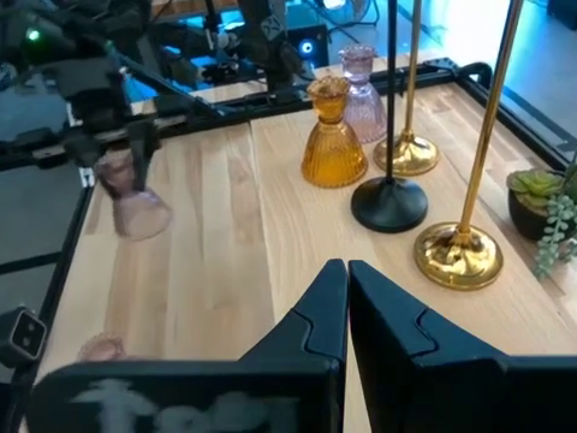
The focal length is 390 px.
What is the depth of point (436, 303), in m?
0.281
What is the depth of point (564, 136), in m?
2.036
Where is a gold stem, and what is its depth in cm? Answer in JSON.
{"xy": [485, 130], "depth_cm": 23.2}
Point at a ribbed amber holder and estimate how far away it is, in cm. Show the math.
Pixel: (335, 164)
Edges: (334, 77), (334, 187)
Apparent size = 187 - 77 = 110 px
Physical size ≈ 10.2 cm
Depth = focal length × physical size / apparent size = 390 × 10.2 / 110 = 36.2 cm
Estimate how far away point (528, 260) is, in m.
0.477
